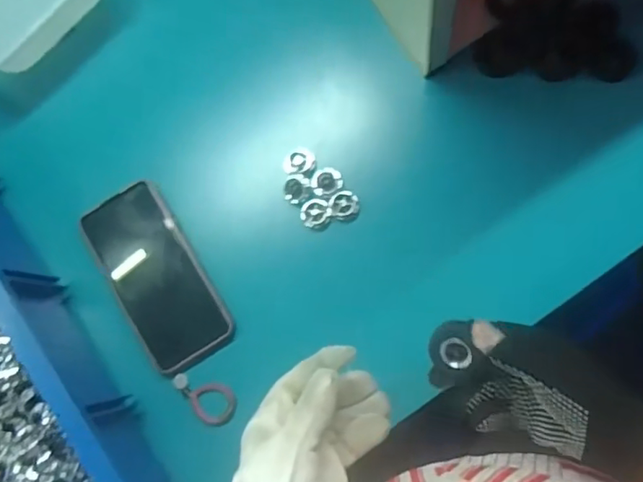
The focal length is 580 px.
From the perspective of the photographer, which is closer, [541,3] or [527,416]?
[527,416]

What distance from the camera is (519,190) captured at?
0.541 m

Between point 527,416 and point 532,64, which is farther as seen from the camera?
point 532,64

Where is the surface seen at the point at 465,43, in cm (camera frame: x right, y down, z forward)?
(13.7, -18.7, 54.5)

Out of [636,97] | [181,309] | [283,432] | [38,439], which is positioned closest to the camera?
[283,432]

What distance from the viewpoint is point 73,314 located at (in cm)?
56.4

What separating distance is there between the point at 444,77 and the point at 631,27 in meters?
0.176

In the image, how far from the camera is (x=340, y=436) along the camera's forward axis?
41.1cm

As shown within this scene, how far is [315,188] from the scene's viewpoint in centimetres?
53.3

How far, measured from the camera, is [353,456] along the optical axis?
40.3 cm

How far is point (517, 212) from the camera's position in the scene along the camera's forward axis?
1.770 feet

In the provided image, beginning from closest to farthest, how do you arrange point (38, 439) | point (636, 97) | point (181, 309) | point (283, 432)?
point (283, 432), point (38, 439), point (636, 97), point (181, 309)

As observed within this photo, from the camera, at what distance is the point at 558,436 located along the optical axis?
1.197ft

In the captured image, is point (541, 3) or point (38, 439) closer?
point (38, 439)

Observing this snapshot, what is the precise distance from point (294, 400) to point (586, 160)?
34.6 cm

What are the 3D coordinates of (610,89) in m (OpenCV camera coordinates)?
(0.267, -0.140, 0.521)

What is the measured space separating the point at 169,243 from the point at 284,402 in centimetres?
23.7

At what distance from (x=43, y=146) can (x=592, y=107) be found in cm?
54.1

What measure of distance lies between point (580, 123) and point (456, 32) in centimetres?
14.4

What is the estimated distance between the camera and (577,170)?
52.8cm

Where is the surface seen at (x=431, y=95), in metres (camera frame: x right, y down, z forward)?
(0.107, -0.141, 0.559)

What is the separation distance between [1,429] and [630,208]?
553 mm

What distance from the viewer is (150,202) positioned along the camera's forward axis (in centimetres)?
56.3
